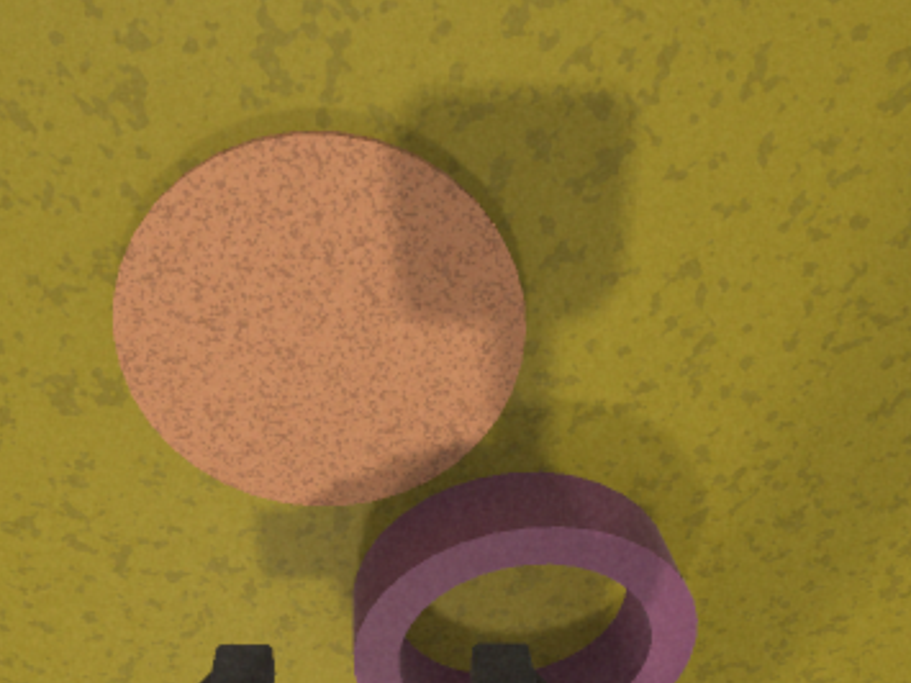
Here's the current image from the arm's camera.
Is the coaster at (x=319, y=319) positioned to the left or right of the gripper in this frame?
left

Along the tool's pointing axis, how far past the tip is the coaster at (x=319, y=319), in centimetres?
9.0

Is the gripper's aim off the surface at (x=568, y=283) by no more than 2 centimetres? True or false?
false

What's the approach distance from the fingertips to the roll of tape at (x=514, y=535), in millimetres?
74

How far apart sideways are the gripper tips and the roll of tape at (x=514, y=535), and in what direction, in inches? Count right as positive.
1.5

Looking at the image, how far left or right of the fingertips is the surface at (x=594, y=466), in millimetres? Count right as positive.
63

